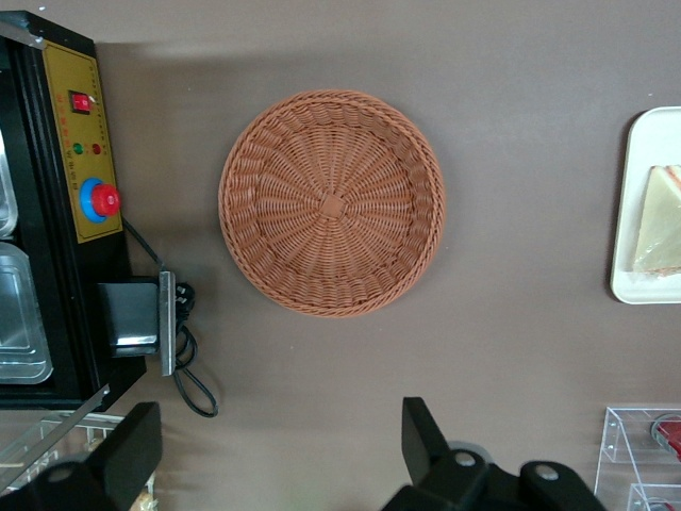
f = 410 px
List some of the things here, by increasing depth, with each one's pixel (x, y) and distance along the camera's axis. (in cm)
- clear plastic container: [9, 210], 47.7 cm
- black machine: [76, 322], 51.6 cm
- clear plastic container: [25, 359], 53.8 cm
- white rectangular tray: [654, 138], 54.0 cm
- round wicker basket: [332, 202], 57.2 cm
- clear acrylic box: [637, 472], 66.2 cm
- clear acrylic box: [84, 438], 71.9 cm

